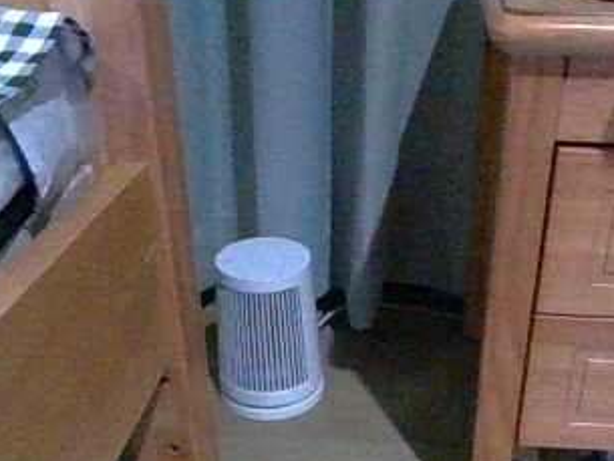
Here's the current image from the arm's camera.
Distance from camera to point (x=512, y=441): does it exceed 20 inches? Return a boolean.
true
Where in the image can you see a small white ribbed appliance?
(x=266, y=329)
